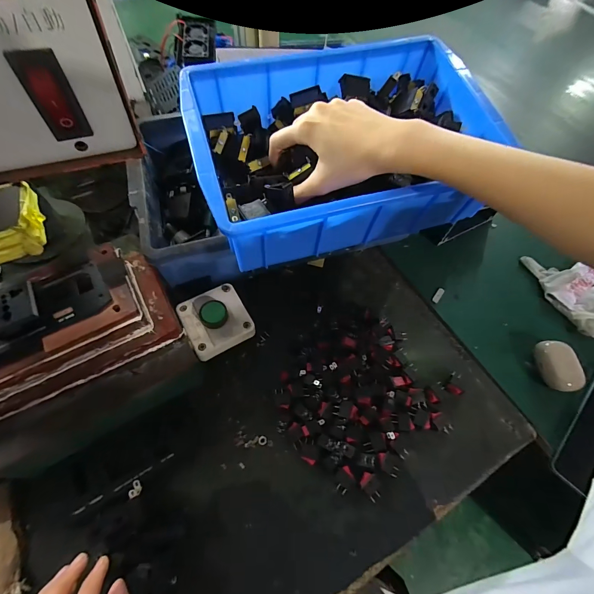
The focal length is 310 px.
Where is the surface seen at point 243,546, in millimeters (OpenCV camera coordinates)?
(-50, 234, 290)

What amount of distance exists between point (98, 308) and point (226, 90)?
0.260 m

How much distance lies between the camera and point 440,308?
1.367ft

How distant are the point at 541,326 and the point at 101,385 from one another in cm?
52.7

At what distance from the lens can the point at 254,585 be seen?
27.7cm

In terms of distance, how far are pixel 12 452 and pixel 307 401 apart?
0.264 m

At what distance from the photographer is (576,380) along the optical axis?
0.364 m

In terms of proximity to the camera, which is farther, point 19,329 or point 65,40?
point 19,329

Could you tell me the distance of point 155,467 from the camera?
1.011 feet

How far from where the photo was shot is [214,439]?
0.332 m

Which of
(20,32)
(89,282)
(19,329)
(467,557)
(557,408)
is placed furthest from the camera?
(467,557)

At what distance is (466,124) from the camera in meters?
0.325

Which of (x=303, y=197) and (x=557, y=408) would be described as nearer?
(x=303, y=197)

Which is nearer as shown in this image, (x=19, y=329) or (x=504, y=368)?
(x=19, y=329)

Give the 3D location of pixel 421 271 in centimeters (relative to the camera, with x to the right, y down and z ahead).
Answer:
(17.7, -3.6, 44.0)

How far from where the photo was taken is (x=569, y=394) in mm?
363

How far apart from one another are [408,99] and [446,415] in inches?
13.78

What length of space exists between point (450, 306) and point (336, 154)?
26.9cm

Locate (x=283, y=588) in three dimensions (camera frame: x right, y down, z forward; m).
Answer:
(-0.013, 0.262, 0.278)

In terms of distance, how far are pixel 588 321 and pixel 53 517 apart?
2.113 ft

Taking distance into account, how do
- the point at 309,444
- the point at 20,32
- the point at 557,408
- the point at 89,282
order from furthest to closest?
the point at 557,408 > the point at 309,444 > the point at 89,282 > the point at 20,32

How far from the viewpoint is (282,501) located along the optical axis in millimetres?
309

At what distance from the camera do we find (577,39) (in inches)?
37.31
